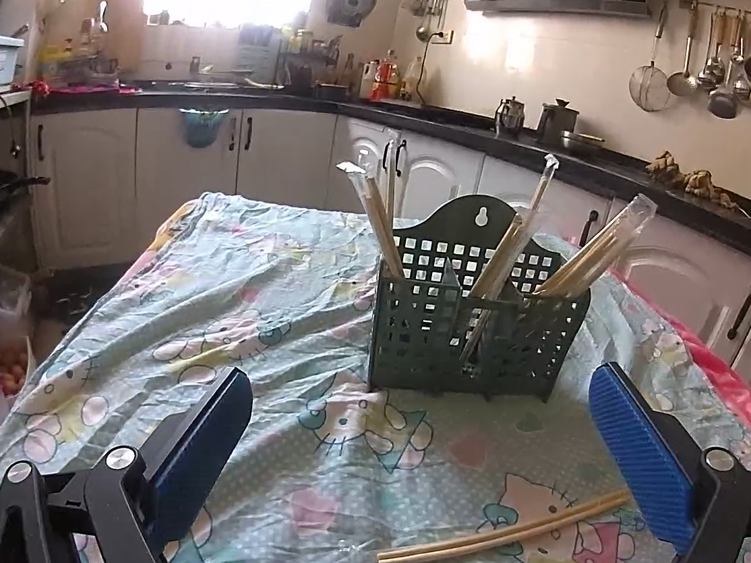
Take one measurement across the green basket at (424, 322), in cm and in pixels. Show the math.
True size ~ 17.5 cm
Edges: (474, 393), (491, 197)
Apparent size = sqrt((491 - 474)**2 + (393 - 197)**2) = 197 px
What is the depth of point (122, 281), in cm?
40.4
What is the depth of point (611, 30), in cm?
122.1
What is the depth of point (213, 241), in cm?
55.1
